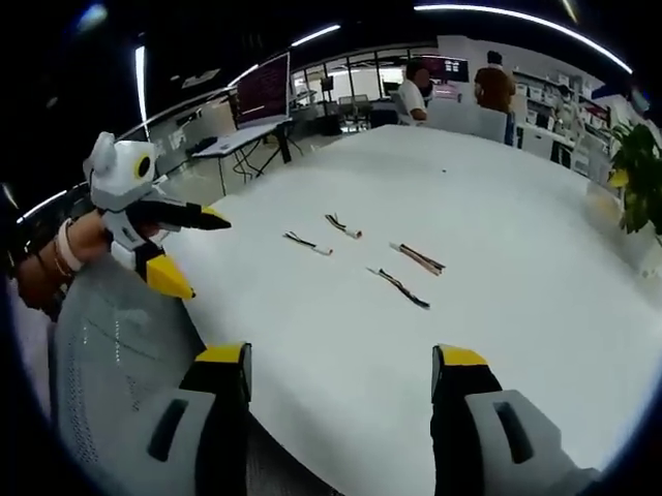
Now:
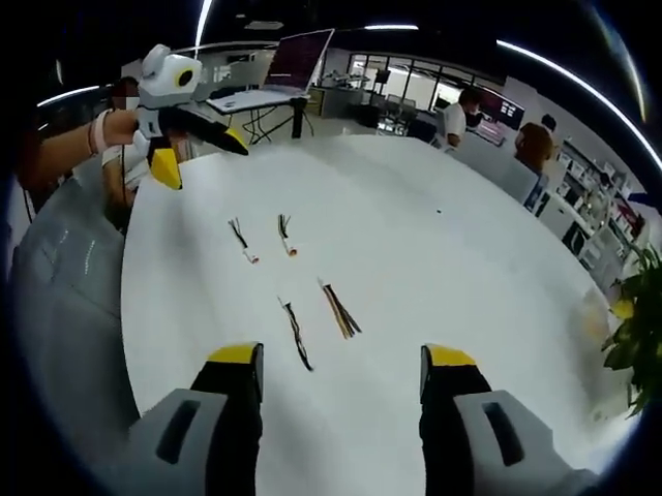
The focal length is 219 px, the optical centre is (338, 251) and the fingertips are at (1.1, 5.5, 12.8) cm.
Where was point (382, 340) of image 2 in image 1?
[464, 268]
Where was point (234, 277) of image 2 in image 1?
[319, 271]
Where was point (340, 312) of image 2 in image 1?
[423, 258]
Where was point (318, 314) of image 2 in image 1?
[407, 267]
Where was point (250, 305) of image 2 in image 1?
[349, 284]
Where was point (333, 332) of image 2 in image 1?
[426, 274]
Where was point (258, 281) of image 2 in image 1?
[342, 265]
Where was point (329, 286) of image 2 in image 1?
[403, 244]
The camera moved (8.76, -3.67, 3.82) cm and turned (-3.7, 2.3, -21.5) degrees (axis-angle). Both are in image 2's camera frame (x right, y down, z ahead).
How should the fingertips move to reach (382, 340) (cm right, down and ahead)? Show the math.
Match in image 1: (464, 268)
Lens distortion: too large to triangulate
Depth ≈ 21.8 cm
Right of the camera ≈ 4.7 cm
Down from the camera ≈ 9.5 cm
Offset = (right, down, depth) - fingertips = (4.7, 9.5, 21.8) - (1.1, 5.5, 12.8) = (3.6, 4.0, 9.0) cm
Between the fingers? no
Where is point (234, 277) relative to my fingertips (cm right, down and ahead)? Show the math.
Match in image 1: (319, 271)
Lens distortion: too large to triangulate
Depth ≈ 24.2 cm
Right of the camera ≈ -12.6 cm
Down from the camera ≈ 3.1 cm
Offset = (right, down, depth) - fingertips = (-12.6, 3.1, 24.2) - (1.1, 5.5, 12.8) = (-13.7, -2.4, 11.4) cm
Between the fingers? no
